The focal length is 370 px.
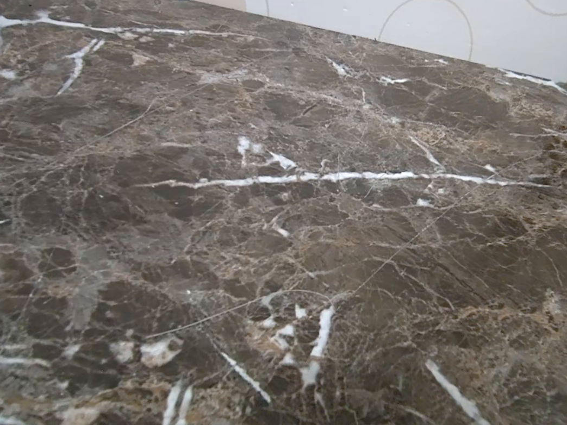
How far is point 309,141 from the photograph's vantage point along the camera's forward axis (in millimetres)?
267

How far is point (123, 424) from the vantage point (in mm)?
155

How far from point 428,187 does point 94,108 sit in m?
0.229

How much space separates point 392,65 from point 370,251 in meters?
0.205

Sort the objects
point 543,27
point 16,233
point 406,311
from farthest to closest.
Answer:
point 543,27 > point 16,233 > point 406,311

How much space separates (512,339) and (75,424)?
7.95 inches

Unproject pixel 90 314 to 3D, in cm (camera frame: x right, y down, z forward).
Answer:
(-8.5, 4.5, 18.6)

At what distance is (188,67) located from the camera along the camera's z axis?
0.315 metres

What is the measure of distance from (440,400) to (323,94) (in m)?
0.230

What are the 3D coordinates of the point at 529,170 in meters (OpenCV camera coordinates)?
(0.192, -0.031, 0.254)

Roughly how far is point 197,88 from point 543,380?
11.38 inches

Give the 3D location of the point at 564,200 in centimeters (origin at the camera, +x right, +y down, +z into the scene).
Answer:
(20.7, -0.9, 23.5)

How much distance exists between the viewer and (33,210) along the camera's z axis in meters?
0.224

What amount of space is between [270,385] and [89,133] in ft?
0.624

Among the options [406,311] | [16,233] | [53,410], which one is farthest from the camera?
[16,233]

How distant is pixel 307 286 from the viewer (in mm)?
193

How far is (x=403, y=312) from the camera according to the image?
0.599ft

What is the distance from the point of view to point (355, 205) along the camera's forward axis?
0.752 ft

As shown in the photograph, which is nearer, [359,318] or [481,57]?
[359,318]

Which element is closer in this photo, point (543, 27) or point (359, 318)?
point (359, 318)

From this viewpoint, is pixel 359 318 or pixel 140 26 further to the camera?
pixel 140 26

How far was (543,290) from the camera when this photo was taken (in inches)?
7.44

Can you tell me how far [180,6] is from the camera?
14.78 inches
